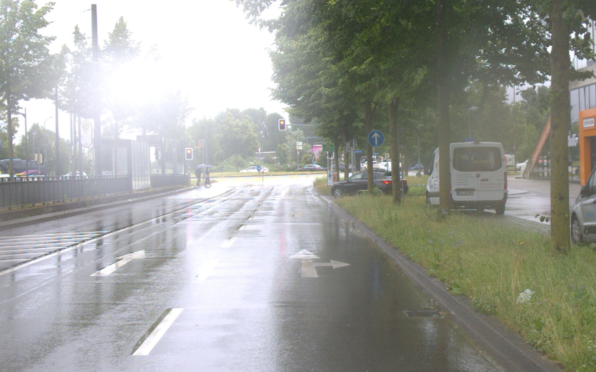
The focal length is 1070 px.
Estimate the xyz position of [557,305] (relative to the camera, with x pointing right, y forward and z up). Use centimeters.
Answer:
(229, 949, -106)

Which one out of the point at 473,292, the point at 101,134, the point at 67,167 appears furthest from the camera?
the point at 101,134

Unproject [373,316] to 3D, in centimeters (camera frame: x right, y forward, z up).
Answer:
(267, 3802, -461)

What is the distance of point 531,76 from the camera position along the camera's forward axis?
22899mm

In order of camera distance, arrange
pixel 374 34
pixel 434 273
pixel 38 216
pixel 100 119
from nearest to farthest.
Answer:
pixel 434 273 → pixel 374 34 → pixel 38 216 → pixel 100 119

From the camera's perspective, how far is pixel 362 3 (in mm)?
20270

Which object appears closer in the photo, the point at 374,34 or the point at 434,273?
the point at 434,273

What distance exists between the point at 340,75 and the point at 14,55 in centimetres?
1274

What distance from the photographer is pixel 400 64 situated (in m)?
25.8

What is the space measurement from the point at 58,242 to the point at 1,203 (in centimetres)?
678

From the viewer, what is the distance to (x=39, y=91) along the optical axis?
3302cm

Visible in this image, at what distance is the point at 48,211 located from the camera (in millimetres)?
33632

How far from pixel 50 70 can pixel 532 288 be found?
83.0 feet

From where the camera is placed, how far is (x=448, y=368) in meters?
22.4

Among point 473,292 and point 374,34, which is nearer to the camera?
point 473,292

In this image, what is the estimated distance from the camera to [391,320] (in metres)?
38.0

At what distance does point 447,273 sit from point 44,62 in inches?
846

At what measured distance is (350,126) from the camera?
60.9 meters

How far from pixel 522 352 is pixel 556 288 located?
4.85 ft

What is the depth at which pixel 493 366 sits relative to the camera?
33.6ft

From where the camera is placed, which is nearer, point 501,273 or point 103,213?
point 501,273

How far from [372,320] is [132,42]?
2166 centimetres

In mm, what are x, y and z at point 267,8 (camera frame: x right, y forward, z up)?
(-632, 22358, 3691)
